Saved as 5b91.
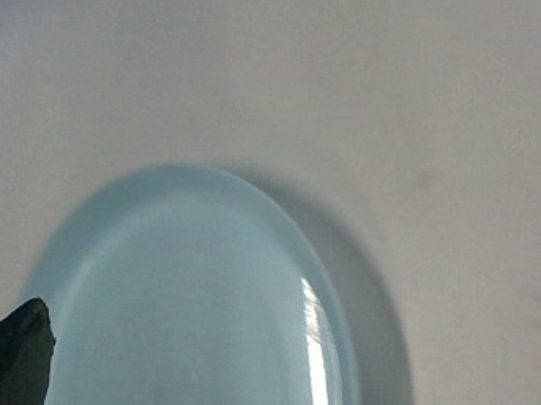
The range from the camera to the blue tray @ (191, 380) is 26cm.
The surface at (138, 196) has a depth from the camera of 29cm.
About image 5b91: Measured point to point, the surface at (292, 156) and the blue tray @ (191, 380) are 10cm apart.
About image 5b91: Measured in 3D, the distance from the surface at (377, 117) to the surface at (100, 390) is 17cm.
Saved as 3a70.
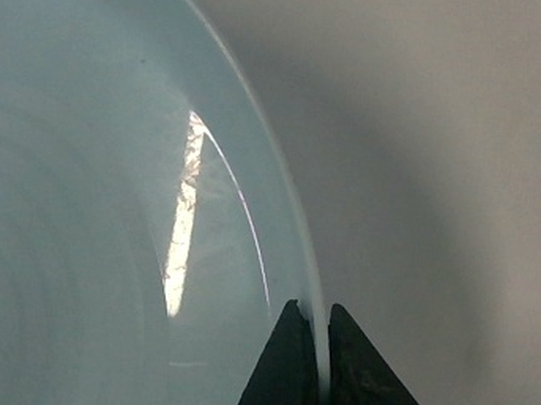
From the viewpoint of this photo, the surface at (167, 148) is 12cm away.
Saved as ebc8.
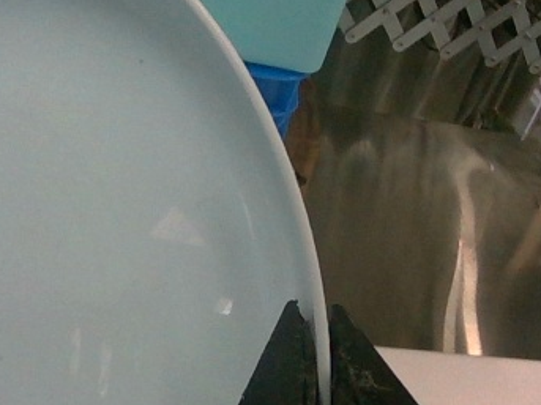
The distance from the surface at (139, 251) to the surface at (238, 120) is 4cm.
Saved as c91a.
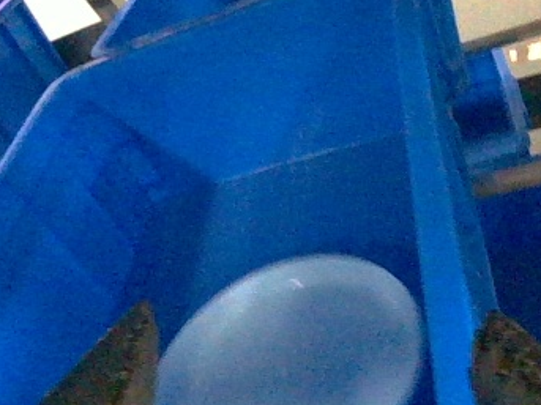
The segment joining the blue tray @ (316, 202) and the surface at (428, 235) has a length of 30cm.
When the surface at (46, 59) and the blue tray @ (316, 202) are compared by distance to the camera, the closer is the blue tray @ (316, 202).
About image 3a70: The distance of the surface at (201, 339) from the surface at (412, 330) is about 4cm.
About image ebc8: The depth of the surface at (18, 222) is 12cm.
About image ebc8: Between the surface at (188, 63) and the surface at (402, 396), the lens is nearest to the surface at (402, 396).
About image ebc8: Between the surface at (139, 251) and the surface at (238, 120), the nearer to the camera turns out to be the surface at (238, 120).
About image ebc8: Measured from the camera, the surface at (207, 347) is 10cm away.
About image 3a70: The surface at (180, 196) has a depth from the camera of 11cm.
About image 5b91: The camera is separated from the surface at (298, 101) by 26cm.
